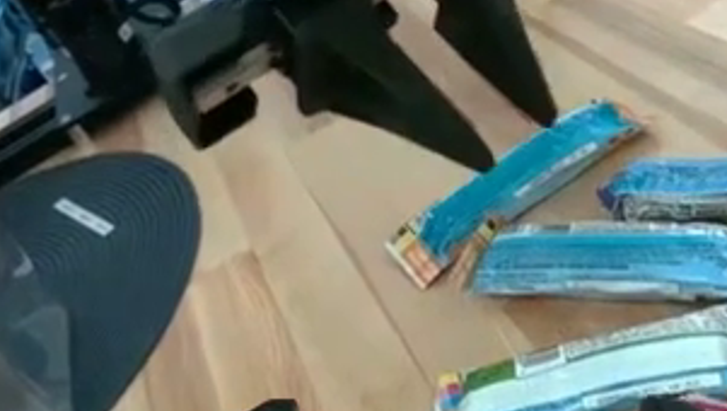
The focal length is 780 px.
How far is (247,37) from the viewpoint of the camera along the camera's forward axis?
0.275m

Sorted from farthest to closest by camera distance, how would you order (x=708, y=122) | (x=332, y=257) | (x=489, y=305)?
1. (x=332, y=257)
2. (x=708, y=122)
3. (x=489, y=305)

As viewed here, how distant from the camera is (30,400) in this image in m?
0.371

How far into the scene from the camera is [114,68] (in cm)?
68.2

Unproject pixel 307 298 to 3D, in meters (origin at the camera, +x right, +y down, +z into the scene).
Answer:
(-0.027, 0.047, 0.391)

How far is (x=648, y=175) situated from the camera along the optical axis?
323mm

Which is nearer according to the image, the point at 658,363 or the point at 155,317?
the point at 658,363

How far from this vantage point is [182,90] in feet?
0.871

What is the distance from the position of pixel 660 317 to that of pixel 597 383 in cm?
4.9

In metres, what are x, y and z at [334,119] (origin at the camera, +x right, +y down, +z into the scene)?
(-0.018, -0.054, 0.520)

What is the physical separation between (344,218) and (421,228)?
2.56 inches

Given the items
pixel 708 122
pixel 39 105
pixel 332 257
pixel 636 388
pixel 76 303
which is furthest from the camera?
pixel 39 105

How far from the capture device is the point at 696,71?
1.294 feet

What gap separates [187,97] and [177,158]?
0.316 meters

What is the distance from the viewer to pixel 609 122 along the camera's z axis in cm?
37.3

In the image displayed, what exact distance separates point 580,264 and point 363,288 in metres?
0.114

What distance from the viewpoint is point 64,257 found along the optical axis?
21.15 inches

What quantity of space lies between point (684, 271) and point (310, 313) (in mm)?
178

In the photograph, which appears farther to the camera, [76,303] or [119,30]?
[119,30]

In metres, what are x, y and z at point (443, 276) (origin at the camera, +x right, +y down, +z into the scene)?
(0.037, 0.033, 0.360)

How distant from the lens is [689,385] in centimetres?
24.5

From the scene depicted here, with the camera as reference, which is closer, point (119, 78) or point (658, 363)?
point (658, 363)

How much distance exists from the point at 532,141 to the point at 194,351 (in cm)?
19.8
